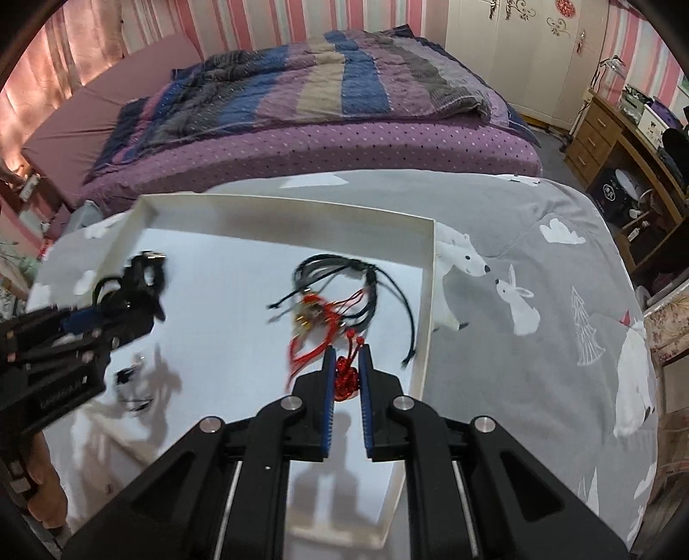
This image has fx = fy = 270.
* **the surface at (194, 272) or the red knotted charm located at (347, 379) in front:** The red knotted charm located at (347, 379).
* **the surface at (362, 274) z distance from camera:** 21.5 cm.
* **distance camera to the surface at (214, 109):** 85.2 cm.
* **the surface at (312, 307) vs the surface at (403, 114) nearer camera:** The surface at (312, 307).
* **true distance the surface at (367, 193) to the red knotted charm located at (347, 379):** 19.5 cm.
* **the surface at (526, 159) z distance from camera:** 72.5 cm.
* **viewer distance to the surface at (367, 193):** 25.6 cm.
